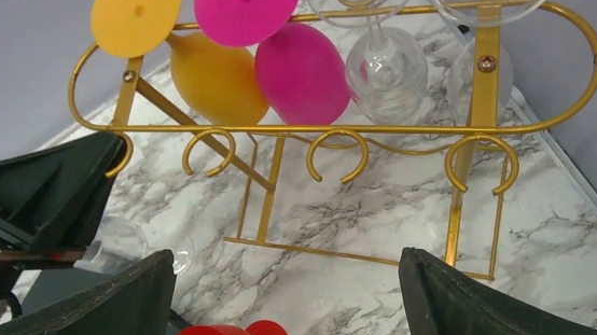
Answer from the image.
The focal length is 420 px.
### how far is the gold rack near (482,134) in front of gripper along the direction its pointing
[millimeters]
81 mm.

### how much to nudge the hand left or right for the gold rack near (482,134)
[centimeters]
Right: 9.5 cm.

